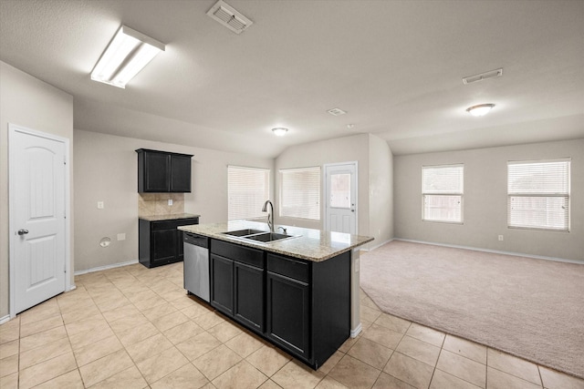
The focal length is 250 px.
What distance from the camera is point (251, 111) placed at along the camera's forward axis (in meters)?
4.00

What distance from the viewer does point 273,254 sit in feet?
7.05

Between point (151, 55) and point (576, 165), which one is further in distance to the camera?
point (576, 165)

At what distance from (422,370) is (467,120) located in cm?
438

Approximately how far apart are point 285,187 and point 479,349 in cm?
571

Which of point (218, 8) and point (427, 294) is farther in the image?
point (427, 294)

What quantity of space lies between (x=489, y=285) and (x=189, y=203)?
5643 mm

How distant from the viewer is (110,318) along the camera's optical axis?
269cm

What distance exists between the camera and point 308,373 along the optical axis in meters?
1.89

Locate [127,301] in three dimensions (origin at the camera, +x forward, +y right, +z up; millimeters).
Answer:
(3113, -2074, -1345)

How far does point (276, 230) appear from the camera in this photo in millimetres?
3010

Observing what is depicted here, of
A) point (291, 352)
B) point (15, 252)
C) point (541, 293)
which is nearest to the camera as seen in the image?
point (291, 352)

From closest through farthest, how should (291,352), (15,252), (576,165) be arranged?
(291,352) < (15,252) < (576,165)

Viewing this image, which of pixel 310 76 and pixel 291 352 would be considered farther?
pixel 310 76

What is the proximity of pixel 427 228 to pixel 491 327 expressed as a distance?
4.22m

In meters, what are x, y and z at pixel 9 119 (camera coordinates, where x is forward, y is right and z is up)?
(2.63, -3.00, 0.80)

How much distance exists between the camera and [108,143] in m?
4.41

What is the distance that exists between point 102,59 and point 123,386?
111 inches

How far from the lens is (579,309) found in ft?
9.54

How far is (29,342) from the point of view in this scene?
225cm

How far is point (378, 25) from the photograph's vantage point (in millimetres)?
1934

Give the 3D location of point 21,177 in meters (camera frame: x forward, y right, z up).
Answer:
(2.77, -3.03, 0.19)

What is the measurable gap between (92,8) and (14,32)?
90cm
